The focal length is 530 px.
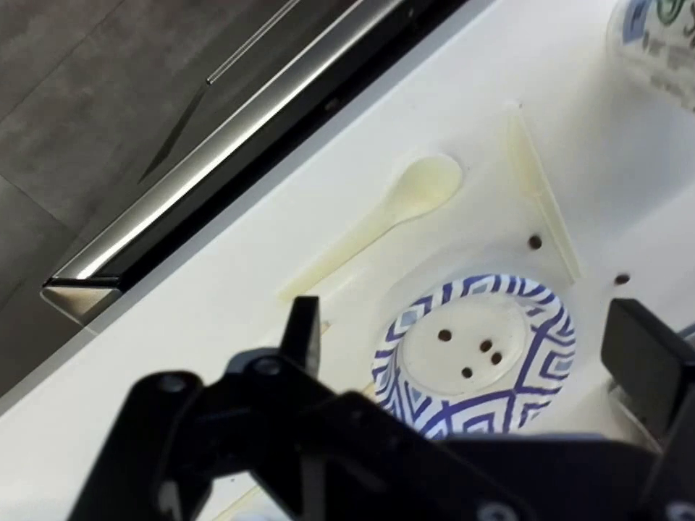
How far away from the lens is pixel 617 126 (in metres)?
0.340

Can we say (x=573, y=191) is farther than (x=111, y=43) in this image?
No

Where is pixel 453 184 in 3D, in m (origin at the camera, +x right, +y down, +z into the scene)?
(0.069, -0.050, 0.345)

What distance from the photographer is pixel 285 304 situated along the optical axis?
0.372 meters

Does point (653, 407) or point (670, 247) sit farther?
point (670, 247)

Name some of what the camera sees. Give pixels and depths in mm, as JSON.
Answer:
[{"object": "matching knife", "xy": [529, 173], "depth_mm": 347}]

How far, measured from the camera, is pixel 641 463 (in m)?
0.087

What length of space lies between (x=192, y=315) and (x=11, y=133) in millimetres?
1017

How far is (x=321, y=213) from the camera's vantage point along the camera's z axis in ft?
1.131

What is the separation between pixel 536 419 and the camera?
445mm

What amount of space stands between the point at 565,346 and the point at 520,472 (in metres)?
0.320

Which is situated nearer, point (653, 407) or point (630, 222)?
point (653, 407)

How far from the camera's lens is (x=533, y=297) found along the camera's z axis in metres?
0.351

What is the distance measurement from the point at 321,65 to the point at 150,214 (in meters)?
0.165

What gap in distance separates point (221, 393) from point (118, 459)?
29 millimetres

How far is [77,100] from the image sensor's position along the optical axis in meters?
1.114

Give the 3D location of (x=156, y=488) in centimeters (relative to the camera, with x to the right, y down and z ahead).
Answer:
(-2.9, 3.5, 8.2)

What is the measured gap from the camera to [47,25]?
104.6 cm
